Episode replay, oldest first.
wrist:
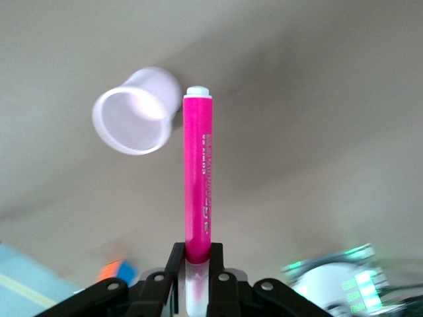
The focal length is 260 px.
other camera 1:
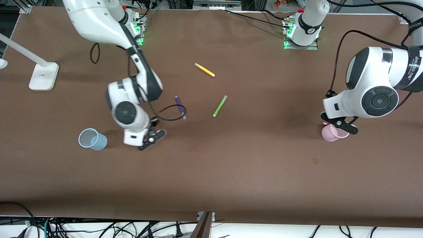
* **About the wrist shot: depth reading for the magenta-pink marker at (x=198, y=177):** 13.2 centimetres
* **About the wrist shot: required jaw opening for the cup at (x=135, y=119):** 8.7 centimetres
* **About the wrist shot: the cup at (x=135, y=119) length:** 13.0 centimetres
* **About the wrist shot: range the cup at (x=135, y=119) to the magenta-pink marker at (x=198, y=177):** 27.6 centimetres
